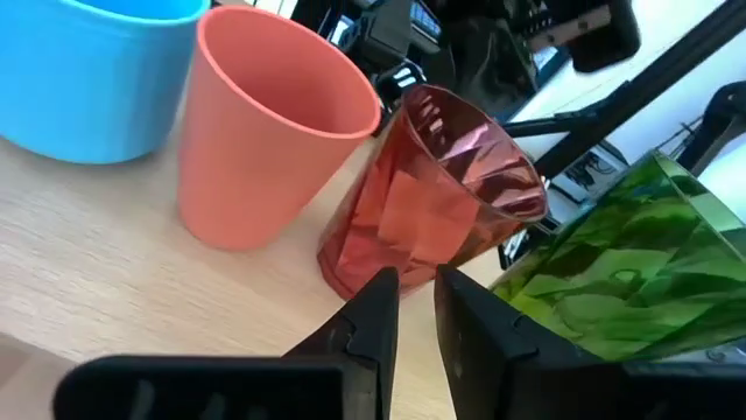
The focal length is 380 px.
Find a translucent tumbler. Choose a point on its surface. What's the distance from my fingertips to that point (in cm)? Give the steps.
Where the fingertips would meet: pixel (411, 280), depth: about 11.0 cm
Translucent tumbler: pixel (431, 188), depth: about 16.0 cm
Ahead = object depth - fingertip depth = 16.0 - 11.0 = 5.0 cm
Right of the fingertips: about 1.3 cm
Down from the fingertips: about -3.0 cm
Total distance = sqrt(ahead^2 + right^2 + down^2) = sqrt(5.0^2 + 1.3^2 + (-3.0)^2) = 6.0 cm
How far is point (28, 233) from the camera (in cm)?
16.0
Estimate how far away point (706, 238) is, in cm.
15.4
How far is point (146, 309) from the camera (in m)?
0.167
